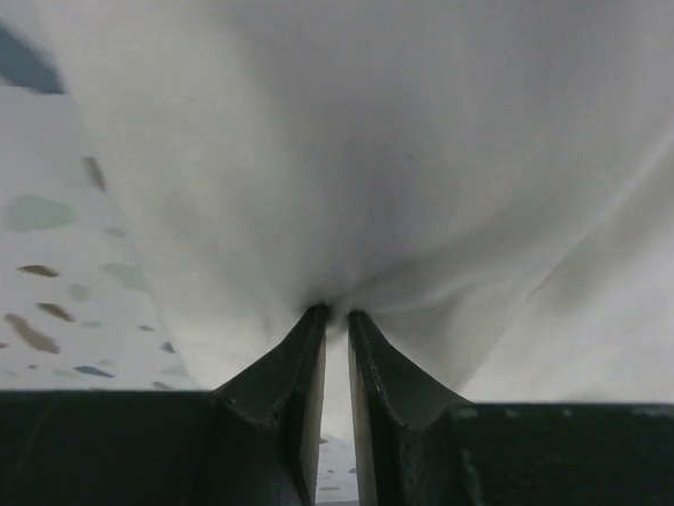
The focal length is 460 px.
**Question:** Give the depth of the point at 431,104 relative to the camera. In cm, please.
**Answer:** 9

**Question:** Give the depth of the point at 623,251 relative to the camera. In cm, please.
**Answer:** 12

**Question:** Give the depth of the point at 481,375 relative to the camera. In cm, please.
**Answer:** 17

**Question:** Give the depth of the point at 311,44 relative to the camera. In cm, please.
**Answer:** 8

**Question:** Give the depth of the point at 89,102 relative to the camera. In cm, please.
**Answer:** 9

